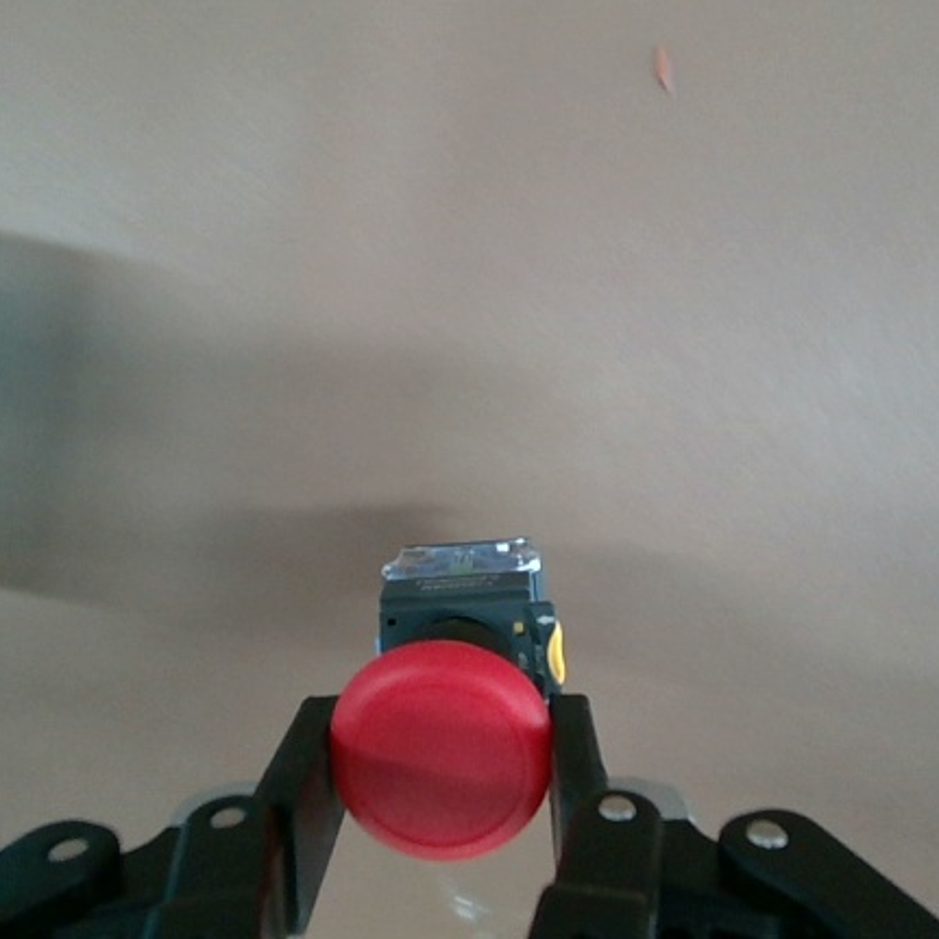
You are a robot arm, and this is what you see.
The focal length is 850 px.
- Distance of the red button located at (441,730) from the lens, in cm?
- 13.7 cm.
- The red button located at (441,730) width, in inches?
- 1.4 in.
